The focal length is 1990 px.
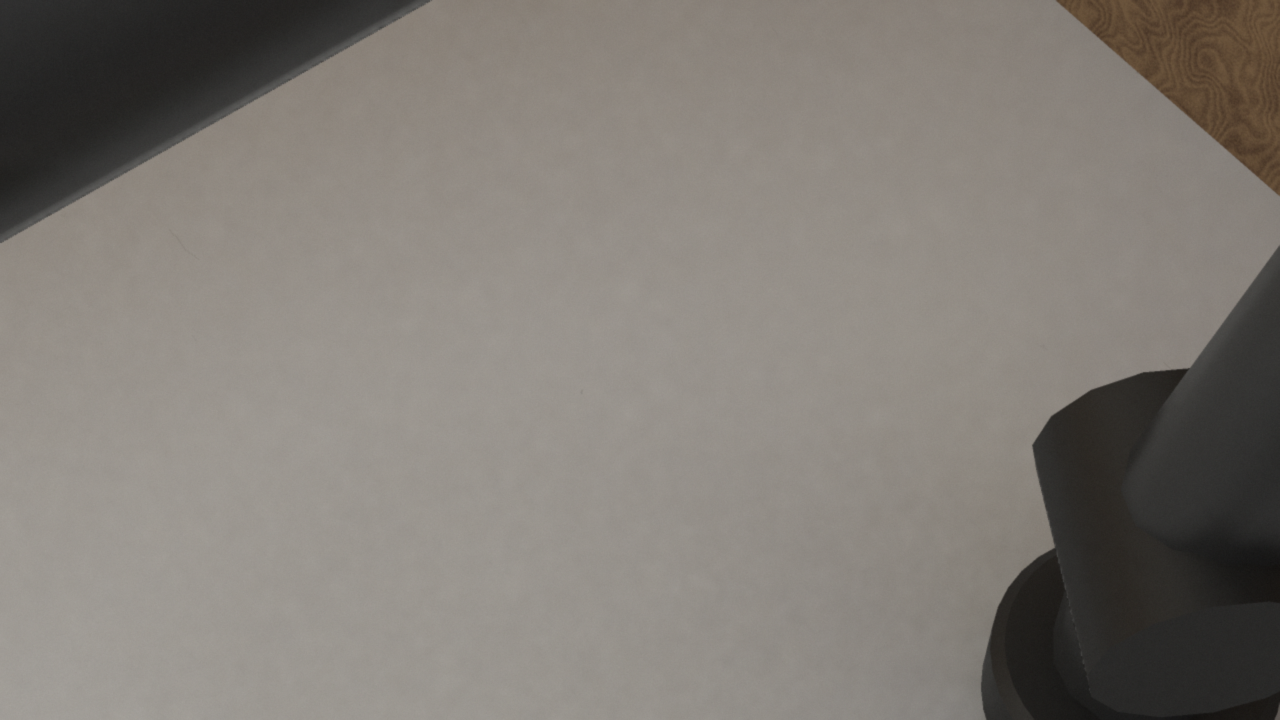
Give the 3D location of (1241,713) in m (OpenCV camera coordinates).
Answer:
(0.182, 0.107, 0.599)

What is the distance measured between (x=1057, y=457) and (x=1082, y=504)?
0.019 metres

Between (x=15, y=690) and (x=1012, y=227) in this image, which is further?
(x=1012, y=227)

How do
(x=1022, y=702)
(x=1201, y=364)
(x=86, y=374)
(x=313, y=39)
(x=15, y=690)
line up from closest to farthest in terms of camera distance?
(x=313, y=39) → (x=1201, y=364) → (x=1022, y=702) → (x=15, y=690) → (x=86, y=374)

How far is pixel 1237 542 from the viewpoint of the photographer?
507 mm

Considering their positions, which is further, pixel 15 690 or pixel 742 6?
pixel 742 6

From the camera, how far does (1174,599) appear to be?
0.514m

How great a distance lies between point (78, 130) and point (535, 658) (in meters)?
0.460

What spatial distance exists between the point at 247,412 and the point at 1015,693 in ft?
0.954

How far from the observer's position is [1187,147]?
773mm

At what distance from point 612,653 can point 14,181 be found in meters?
0.458

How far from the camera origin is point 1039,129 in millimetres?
780

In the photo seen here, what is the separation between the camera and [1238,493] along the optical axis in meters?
0.495

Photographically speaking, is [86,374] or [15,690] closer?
[15,690]

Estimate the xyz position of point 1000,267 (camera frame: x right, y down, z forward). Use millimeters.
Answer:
(135, -35, 742)

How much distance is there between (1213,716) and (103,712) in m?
0.353

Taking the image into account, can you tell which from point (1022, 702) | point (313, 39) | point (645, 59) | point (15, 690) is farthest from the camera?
point (645, 59)

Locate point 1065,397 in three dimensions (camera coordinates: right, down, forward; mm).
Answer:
(152, 13, 708)

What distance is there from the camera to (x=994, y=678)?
61.3cm

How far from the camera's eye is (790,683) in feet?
2.126

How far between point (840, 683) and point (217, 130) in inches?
13.37

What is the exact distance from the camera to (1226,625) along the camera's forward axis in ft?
1.699

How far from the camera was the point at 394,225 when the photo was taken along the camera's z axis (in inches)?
30.05
